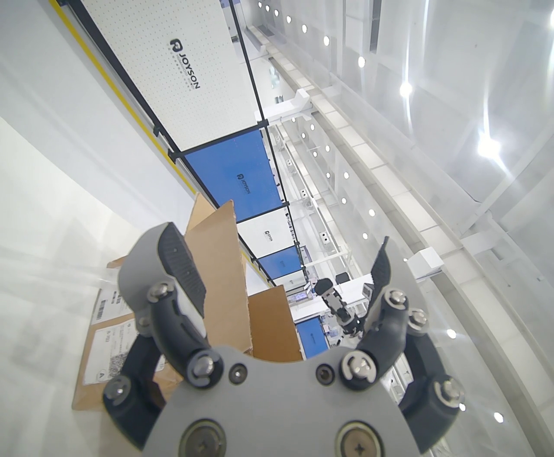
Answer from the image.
Which is farther out, point column 485, row 420 or point column 110, row 82?
=> point column 485, row 420
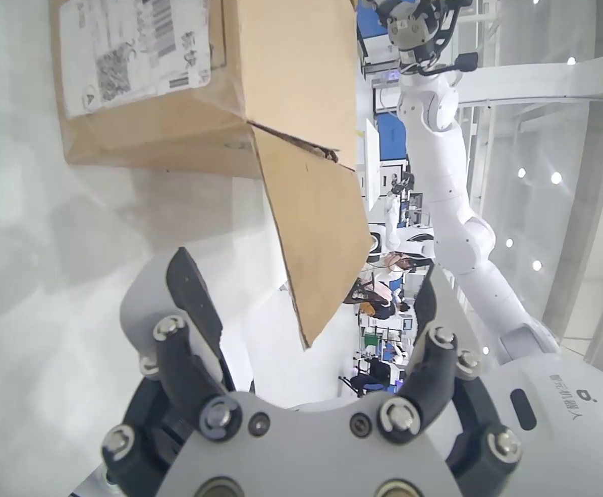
Which is farther out, point column 263, row 46 or point column 302, row 135?
=> point column 302, row 135
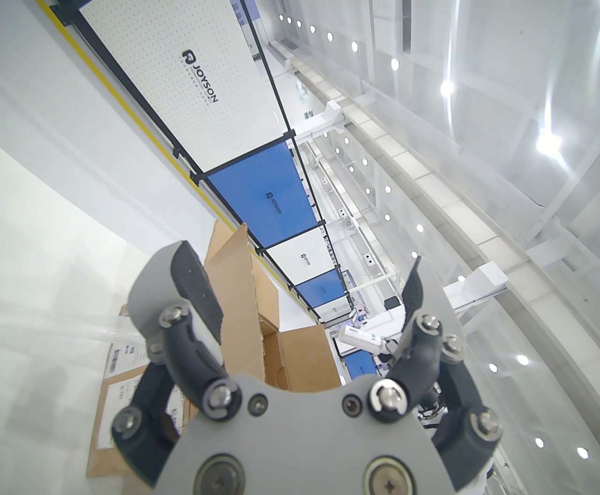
Which is farther out, point column 286, row 185 or point column 476, row 253?
=> point column 476, row 253
